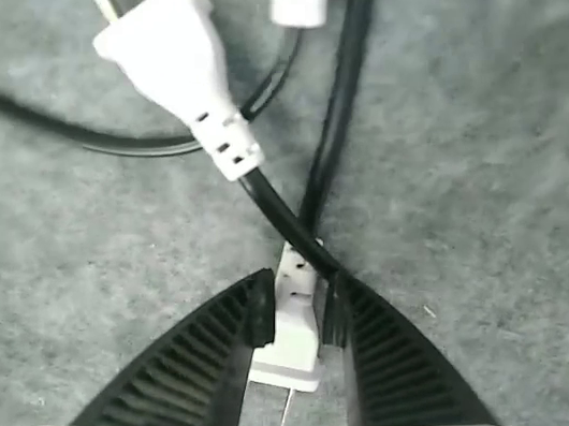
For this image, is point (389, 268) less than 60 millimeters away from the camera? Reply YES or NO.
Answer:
NO
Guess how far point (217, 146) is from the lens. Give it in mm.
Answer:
Depth: 98 millimeters.
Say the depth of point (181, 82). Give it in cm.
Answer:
Depth: 10 centimeters.
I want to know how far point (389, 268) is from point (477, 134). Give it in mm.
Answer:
About 40 millimeters, straight-line.
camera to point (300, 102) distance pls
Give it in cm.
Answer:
Roughly 11 centimeters from the viewpoint.
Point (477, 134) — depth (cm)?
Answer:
Maybe 11 centimeters.
